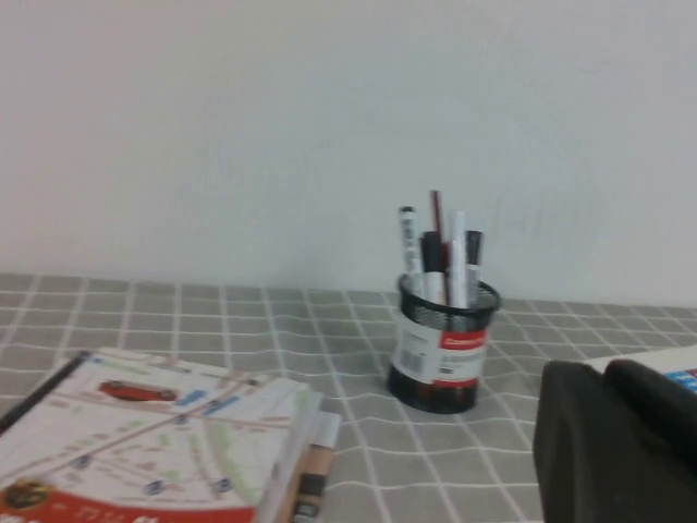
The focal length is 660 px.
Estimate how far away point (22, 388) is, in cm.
52.3
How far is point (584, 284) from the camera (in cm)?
84.9
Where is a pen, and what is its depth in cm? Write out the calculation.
Location: (407, 215)
Opposite edges: (406, 208), (418, 296)
Span in pixels = sqrt((418 - 406)^2 + (296 - 208)^2) = 89 px
Real span: about 7.8 cm
Depth = focal length * real span / span in pixels = 660 * 7.8 / 89 = 57.8 cm
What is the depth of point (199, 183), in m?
0.71
